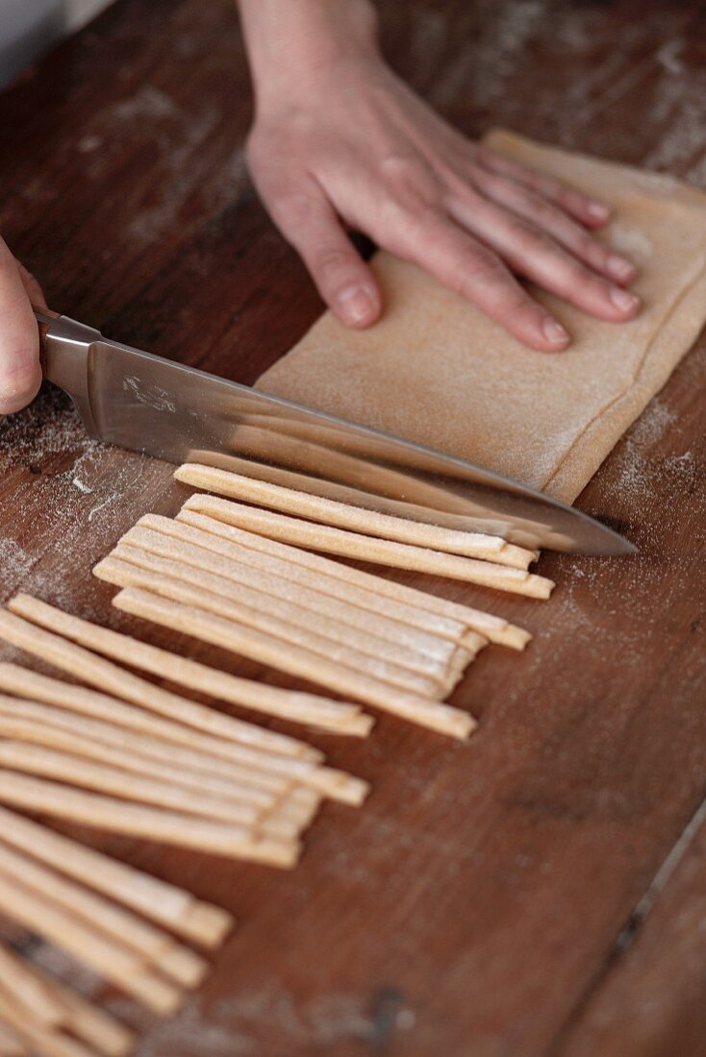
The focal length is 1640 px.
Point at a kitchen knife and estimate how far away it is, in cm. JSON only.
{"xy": [293, 445], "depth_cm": 58.6}
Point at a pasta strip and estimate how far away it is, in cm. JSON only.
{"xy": [371, 548], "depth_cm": 56.8}
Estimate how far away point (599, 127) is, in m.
0.79
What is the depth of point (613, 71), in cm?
82.9
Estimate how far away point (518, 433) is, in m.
0.61
